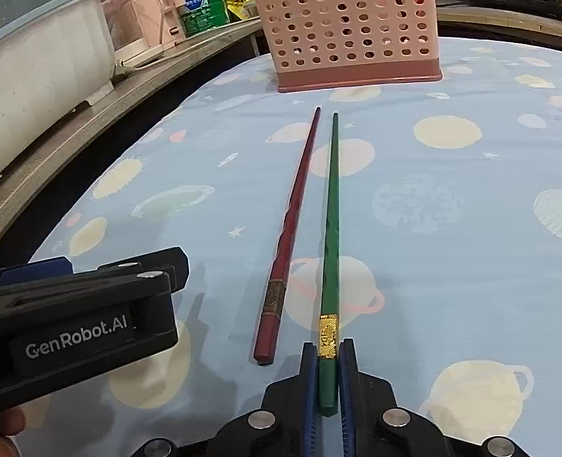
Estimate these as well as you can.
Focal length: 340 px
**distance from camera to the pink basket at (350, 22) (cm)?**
The pink basket at (350, 22) sits about 29.1 cm away.

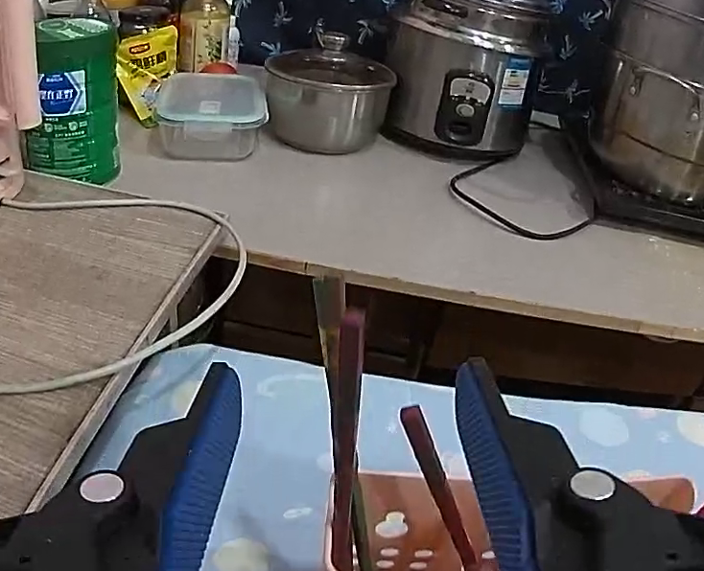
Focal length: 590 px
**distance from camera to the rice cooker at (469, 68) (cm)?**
The rice cooker at (469, 68) sits about 75.3 cm away.

